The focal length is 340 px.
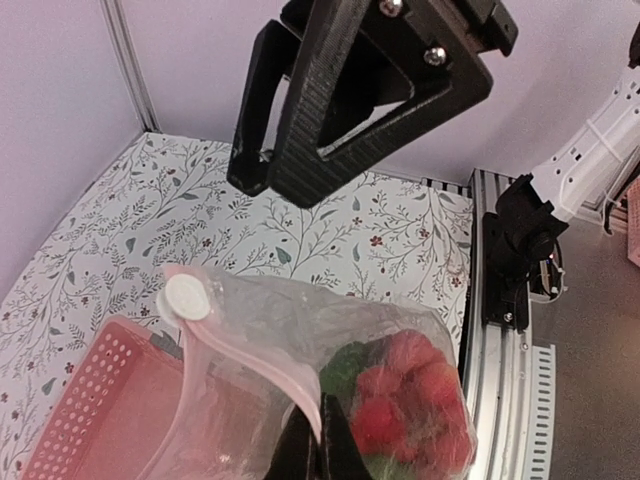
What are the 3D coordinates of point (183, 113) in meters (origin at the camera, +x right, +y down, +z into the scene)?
(-0.297, -0.271, 0.687)

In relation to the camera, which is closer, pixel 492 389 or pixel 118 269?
pixel 492 389

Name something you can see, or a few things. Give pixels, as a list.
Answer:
- zipper [271,367]

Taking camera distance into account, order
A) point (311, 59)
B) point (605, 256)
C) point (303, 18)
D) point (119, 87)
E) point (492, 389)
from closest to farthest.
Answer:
point (311, 59)
point (303, 18)
point (492, 389)
point (605, 256)
point (119, 87)

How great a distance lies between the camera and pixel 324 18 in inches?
3.08

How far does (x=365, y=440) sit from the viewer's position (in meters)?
0.215

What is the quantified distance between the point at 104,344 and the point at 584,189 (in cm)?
55.6

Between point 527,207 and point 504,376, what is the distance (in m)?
0.207

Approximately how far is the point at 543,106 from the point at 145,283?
68.3 cm

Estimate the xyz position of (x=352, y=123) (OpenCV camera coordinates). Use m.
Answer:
(0.016, -0.052, 0.151)

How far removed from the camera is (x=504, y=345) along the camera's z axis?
0.378 meters

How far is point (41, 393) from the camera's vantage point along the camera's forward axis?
1.080ft

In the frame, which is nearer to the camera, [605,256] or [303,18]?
[303,18]

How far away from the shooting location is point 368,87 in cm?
14.6

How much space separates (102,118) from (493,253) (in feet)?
2.534

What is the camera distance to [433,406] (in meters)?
0.226

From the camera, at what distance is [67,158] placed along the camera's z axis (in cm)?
53.7

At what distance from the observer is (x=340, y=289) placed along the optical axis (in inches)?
17.36
